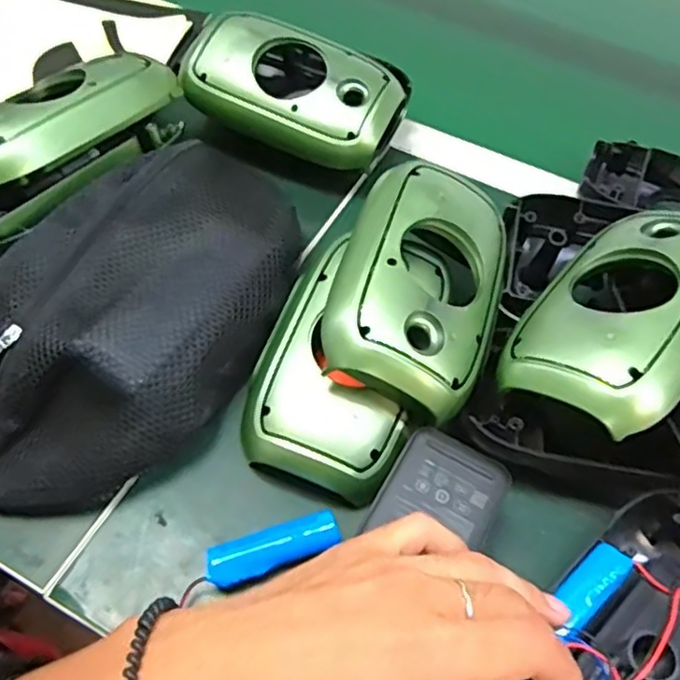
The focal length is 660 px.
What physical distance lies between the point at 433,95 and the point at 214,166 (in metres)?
1.16

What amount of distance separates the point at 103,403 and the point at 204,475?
6.8 centimetres

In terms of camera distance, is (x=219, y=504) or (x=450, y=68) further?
(x=450, y=68)

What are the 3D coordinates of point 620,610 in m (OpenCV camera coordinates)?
(0.141, 0.136, 0.331)

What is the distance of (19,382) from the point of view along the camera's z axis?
13.62 inches

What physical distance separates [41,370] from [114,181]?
119 mm

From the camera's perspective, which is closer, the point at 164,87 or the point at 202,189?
the point at 202,189

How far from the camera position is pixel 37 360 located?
13.62 inches

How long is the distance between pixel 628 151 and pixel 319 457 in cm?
35.0

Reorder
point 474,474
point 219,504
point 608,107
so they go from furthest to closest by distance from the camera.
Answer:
point 608,107
point 219,504
point 474,474

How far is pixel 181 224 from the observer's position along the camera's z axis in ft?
1.26

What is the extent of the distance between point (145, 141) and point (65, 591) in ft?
0.94

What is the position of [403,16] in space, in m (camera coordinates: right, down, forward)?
(0.128, -0.646, 1.319)

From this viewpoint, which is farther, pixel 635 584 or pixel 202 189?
pixel 202 189

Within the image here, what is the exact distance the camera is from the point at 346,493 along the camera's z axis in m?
0.35

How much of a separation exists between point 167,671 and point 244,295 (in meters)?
0.20

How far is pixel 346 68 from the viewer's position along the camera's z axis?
1.544ft

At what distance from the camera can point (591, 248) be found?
38.2 centimetres

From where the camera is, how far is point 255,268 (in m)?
0.38

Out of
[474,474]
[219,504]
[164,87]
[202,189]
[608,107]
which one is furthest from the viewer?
[608,107]

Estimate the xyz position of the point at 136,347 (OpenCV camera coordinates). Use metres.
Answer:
(-0.106, 0.004, 0.345)

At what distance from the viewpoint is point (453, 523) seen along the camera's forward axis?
30.8 centimetres

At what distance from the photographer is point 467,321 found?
35.3 cm
